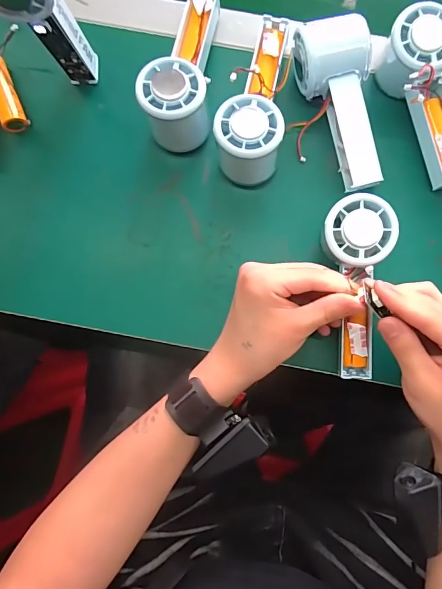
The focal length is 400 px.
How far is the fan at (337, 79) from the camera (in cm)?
36.9
